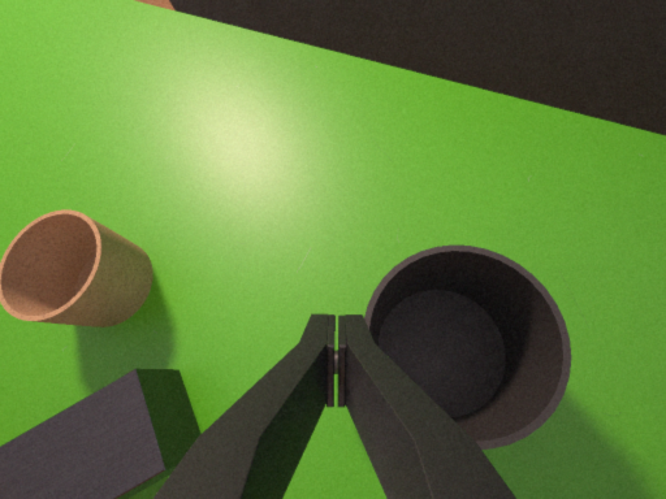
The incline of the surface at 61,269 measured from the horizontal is 86 deg.
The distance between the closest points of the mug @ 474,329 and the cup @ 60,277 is 0.15m.
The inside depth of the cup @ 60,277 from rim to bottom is 0.06m.
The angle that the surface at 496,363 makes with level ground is 0 deg.
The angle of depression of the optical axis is 69 deg.
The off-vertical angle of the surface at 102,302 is 3 deg.
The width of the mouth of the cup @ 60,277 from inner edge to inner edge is 0.07m.
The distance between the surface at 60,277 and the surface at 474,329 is 0.31m.
